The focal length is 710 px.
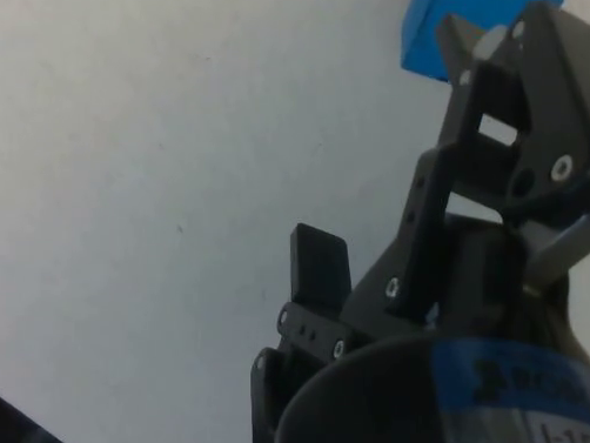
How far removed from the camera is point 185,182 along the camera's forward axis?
1.585ft

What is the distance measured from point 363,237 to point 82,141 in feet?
0.651

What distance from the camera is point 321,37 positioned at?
406 mm

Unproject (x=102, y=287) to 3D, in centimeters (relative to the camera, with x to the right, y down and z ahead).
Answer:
(-15.0, 5.1, 55.9)

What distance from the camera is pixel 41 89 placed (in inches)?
17.76

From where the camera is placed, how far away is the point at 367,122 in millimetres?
436

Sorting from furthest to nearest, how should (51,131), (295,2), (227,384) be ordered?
(227,384)
(51,131)
(295,2)

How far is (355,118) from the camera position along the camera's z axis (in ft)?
1.430

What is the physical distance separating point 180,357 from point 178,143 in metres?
0.217

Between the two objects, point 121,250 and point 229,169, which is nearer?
point 229,169

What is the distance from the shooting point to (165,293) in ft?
1.822

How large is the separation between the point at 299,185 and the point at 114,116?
0.125 m

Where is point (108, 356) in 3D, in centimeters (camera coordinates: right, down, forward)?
(-16.0, 11.6, 61.5)

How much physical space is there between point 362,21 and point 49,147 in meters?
0.224

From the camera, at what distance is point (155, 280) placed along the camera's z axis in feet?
1.795

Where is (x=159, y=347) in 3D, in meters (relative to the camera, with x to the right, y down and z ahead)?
(-0.114, 0.105, 0.598)

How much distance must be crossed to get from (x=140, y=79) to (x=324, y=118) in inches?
4.50

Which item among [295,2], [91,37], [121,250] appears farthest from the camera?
[121,250]

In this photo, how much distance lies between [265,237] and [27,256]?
18.8cm

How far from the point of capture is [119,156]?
0.477 m

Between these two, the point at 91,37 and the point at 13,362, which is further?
the point at 13,362

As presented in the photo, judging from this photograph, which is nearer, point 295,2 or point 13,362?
point 295,2

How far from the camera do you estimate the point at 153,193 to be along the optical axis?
0.493m
